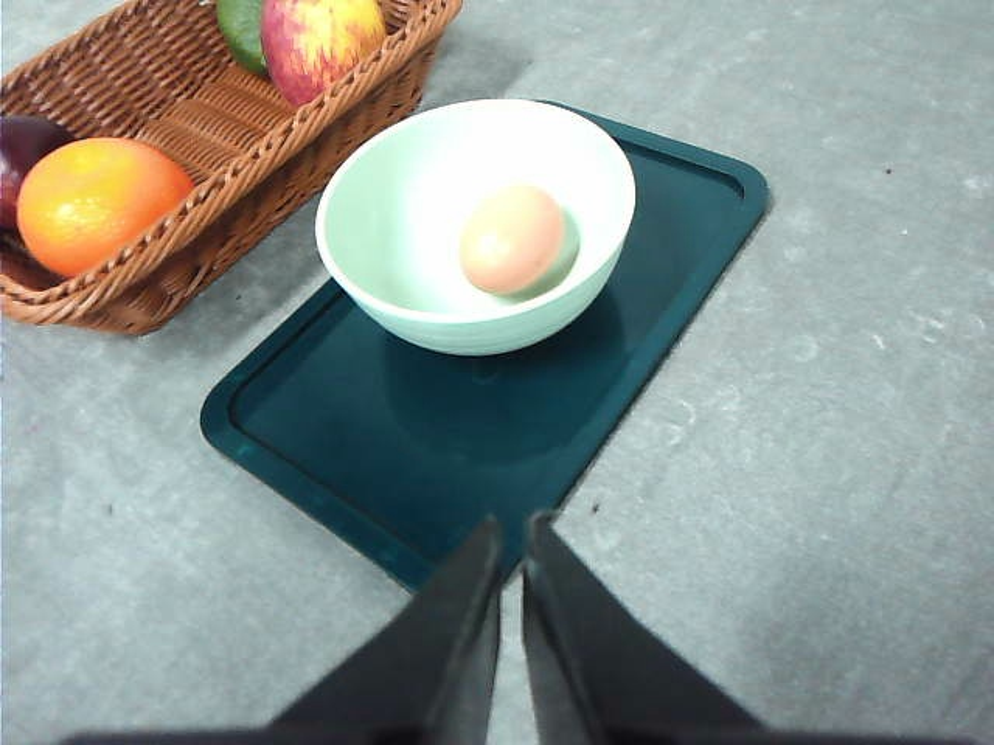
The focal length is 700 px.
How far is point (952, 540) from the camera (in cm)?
25.6
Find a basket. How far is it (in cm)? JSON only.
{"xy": [233, 117], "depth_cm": 44.8}
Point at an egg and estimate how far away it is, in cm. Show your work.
Position in the image: (511, 238)
Endpoints: (479, 287), (543, 192)
Span in pixels = sqrt((543 - 479)^2 + (287 - 192)^2) = 115 px
Real span ≈ 5.2 cm
Distance from the camera = focal length * real span / span in pixels = 700 * 5.2 / 115 = 31.7 cm
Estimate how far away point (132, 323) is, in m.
0.341
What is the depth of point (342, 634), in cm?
26.1
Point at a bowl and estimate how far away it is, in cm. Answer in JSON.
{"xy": [396, 233], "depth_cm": 33.5}
